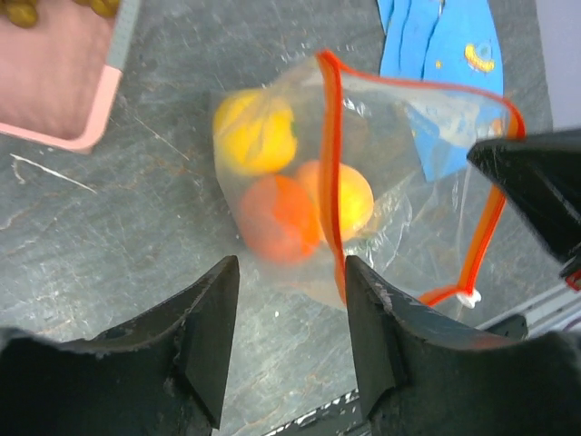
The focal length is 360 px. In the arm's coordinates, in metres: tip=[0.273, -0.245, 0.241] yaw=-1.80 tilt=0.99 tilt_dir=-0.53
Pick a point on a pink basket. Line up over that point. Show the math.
Pink basket: pixel (61, 65)
Where the gripper would land: (199, 246)
Offset right in the picture: about -0.120 m
Offset up in the picture: about 0.159 m
Picture right, in the arm's axes = (cos(yaw), sin(yaw)) = (cos(-1.80), sin(-1.80)) = (-0.227, -0.974)
Picture up, in the arm's axes = (-sin(yaw), cos(yaw)) = (0.974, -0.227)
Move = offset right * picture right + offset up * picture up = -0.120 * (-0.227, -0.974) + 0.159 * (0.974, -0.227) = (0.182, 0.081) m
New position = tip + move = (0.273, -0.245) + (0.182, 0.081) = (0.455, -0.164) m
Distance to move = sqrt(0.182^2 + 0.081^2) = 0.199 m
Already lined up (within 0.02 m)? 0.199 >= 0.02, so no
